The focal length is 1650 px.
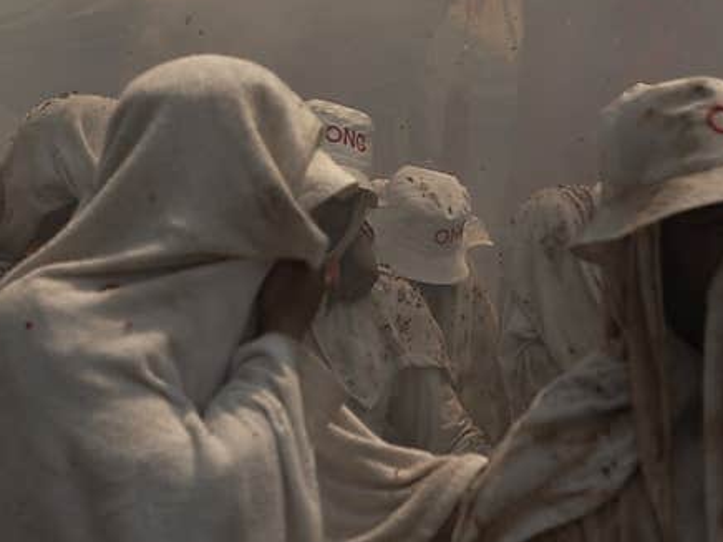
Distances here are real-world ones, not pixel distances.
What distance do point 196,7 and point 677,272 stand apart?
1025cm

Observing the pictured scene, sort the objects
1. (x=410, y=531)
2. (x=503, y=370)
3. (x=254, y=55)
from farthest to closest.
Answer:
(x=254, y=55), (x=503, y=370), (x=410, y=531)

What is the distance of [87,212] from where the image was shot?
2.40 metres

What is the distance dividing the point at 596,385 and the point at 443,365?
95.7 inches

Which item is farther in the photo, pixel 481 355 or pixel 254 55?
pixel 254 55

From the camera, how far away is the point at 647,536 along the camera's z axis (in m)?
2.33

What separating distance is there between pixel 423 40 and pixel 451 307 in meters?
7.22

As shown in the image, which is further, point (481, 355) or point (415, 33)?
point (415, 33)

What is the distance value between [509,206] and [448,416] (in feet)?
25.6

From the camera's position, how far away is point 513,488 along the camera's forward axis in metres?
2.40

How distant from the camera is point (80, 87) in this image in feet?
40.9

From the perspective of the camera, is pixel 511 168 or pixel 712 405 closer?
pixel 712 405

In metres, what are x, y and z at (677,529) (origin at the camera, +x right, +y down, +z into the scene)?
(0.43, 0.35, 2.30)

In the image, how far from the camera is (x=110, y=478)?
2209mm

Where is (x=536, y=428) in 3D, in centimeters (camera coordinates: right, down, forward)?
(25, 23, 240)

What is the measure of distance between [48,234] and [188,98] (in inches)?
93.1

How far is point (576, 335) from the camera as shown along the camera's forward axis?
522 cm

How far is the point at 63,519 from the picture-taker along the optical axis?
7.37 feet

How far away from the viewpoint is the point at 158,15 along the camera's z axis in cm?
1227

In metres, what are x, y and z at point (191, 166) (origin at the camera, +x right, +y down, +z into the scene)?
(-0.24, -0.15, 2.35)

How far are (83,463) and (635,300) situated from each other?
80 centimetres

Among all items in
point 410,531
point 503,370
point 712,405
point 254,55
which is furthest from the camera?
point 254,55

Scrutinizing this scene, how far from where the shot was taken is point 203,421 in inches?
90.7
